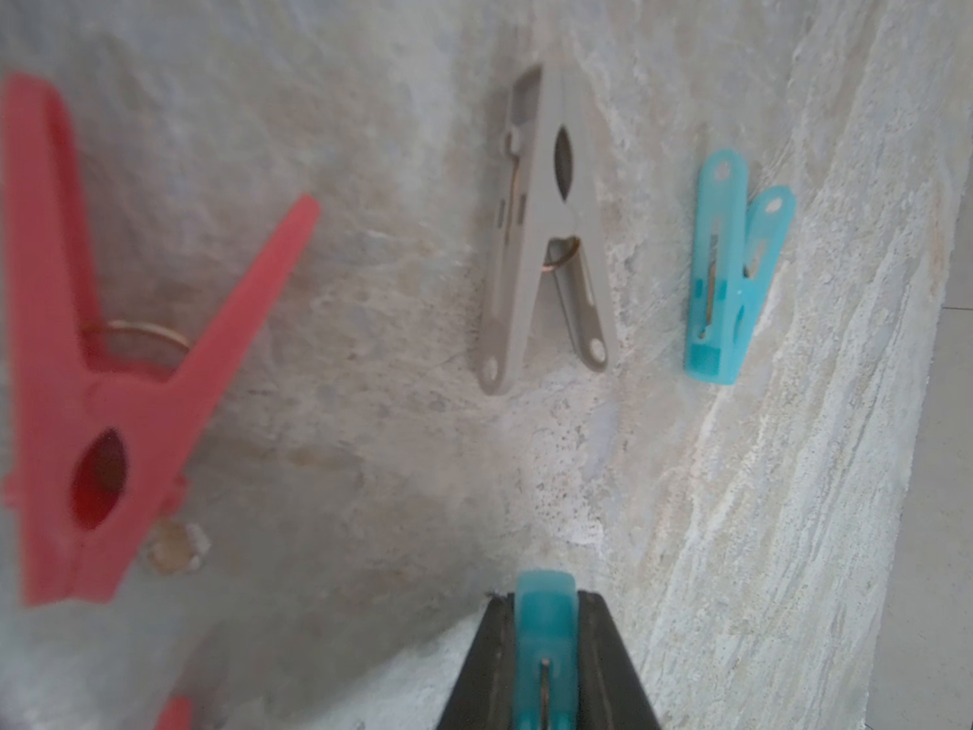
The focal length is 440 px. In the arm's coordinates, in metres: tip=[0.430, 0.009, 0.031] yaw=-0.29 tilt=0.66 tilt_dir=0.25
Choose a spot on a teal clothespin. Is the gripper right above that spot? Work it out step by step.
Teal clothespin: at (741, 231)
Going straight down, the gripper lands at: (515, 579)
Gap right in the picture ≈ 0.060 m
Gap up in the picture ≈ 0.080 m
Picture right, in the arm's axes = (cos(yaw), sin(yaw)) = (cos(-0.29), sin(-0.29)) = (0.958, -0.286)
Picture up, in the arm's axes = (-sin(yaw), cos(yaw)) = (0.286, 0.958)
Move = gap right × picture right + gap up × picture up = 0.060 × (0.958, -0.286) + 0.080 × (0.286, 0.958) = (0.080, 0.059) m
New position = tip + move = (0.430, 0.009) + (0.080, 0.059) = (0.510, 0.068) m
Distance to move = √(0.080² + 0.059²) = 0.099 m
Lined up (within 0.02 m)? 0.099 ≥ 0.02, so no
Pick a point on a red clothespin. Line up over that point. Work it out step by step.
Red clothespin: at (111, 417)
Going straight down, the gripper lands at: (515, 579)
Gap right in the picture ≈ -0.064 m
Gap up in the picture ≈ 0.050 m
Picture right, in the arm's axes = (cos(yaw), sin(yaw)) = (cos(-0.29), sin(-0.29)) = (0.958, -0.286)
Picture up, in the arm's axes = (-sin(yaw), cos(yaw)) = (0.286, 0.958)
Move = gap right × picture right + gap up × picture up = -0.064 × (0.958, -0.286) + 0.050 × (0.286, 0.958) = (-0.047, 0.066) m
New position = tip + move = (0.430, 0.009) + (-0.047, 0.066) = (0.383, 0.075) m
Distance to move = √((-0.047)² + 0.066²) = 0.081 m
Lined up before the move (within 0.02 m)? 0.081 ≥ 0.02, so no
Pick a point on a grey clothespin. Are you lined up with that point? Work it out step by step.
Grey clothespin: at (547, 223)
Going straight down, the gripper lands at: (515, 579)
Gap right in the picture ≈ -0.003 m
Gap up in the picture ≈ 0.076 m
Picture right, in the arm's axes = (cos(yaw), sin(yaw)) = (cos(-0.29), sin(-0.29)) = (0.958, -0.286)
Picture up, in the arm's axes = (-sin(yaw), cos(yaw)) = (0.286, 0.958)
Move = gap right × picture right + gap up × picture up = -0.003 × (0.958, -0.286) + 0.076 × (0.286, 0.958) = (0.019, 0.074) m
New position = tip + move = (0.430, 0.009) + (0.019, 0.074) = (0.449, 0.083) m
Distance to move = √(0.019² + 0.074²) = 0.076 m
Lined up (within 0.02 m)? 0.076 ≥ 0.02, so no
